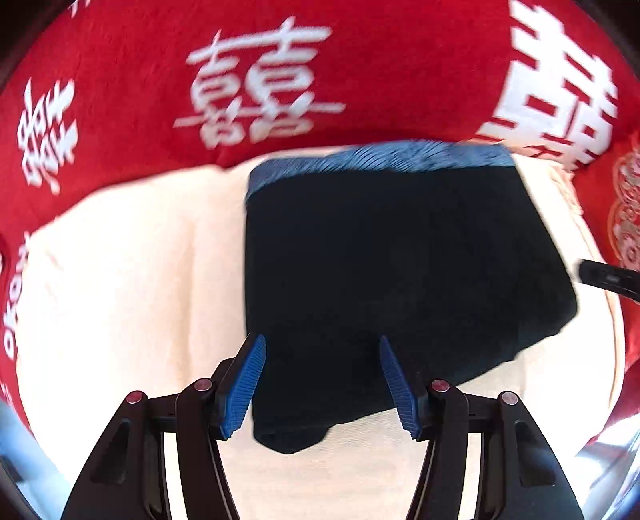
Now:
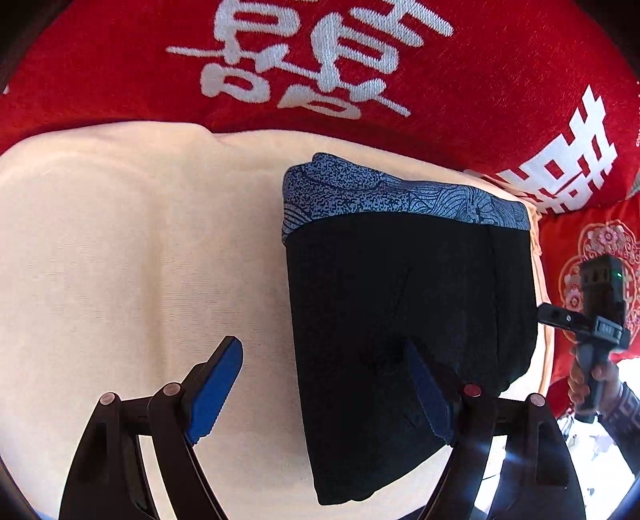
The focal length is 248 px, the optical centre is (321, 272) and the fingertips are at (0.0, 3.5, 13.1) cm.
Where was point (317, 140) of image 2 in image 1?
[288, 153]
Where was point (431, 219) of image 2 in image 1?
[352, 175]
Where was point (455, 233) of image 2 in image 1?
[393, 187]
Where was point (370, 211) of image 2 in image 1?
[281, 180]
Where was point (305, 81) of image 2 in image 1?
[258, 117]
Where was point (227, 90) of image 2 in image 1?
[220, 140]
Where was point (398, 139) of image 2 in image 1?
[356, 132]
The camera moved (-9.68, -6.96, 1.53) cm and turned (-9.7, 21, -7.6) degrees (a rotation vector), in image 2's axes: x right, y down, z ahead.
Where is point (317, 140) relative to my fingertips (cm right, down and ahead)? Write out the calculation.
Match in image 1: (288, 153)
Lens distortion: noticeable, but triangulation still works here
Without the rotation = (288, 153) rotated by (9.7, -21, 7.6) degrees = (200, 65)
Parallax in x = 200 - 317 = -117 px
Pixels from centre = 200 - 321 = -121 px
Depth = (focal length × move right - pixels from centre × move ahead) / parallax = (248 × (-9.68) - (-121) × 1.53) / (-117) = (-2400.64 - (-185.13)) / (-117) = -2215.51 / (-117) = 18.9 cm
Right of the camera ≈ -0.4 cm
Down from the camera ≈ -11.2 cm
From the fingertips = (right, down, depth) - fingertips = (-0.4, -11.2, 18.9) - (0.0, 3.5, 13.1) = (-0.4, -14.7, 5.8) cm
If I closed now, would that point be between the fingertips? no
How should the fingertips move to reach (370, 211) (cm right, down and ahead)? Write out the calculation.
Match in image 1: (281, 180)
Lens distortion: small
Without the rotation = (281, 180) rotated by (9.7, -21, 7.6) degrees = (188, 98)
Parallax in x = 188 - 370 = -182 px
Pixels from centre = 188 - 321 = -133 px
Depth = (focal length × move right - pixels from centre × move ahead) / parallax = (248 × (-9.68) - (-133) × 1.53) / (-182) = (-2400.64 - (-203.49)) / (-182) = -2197.15 / (-182) = 12.1 cm
Right of the camera ≈ 2.5 cm
Down from the camera ≈ -3.1 cm
From the fingertips = (right, down, depth) - fingertips = (2.5, -3.1, 12.1) - (0.0, 3.5, 13.1) = (2.5, -6.6, -1.0) cm
If I closed now, would that point be between the fingertips? no
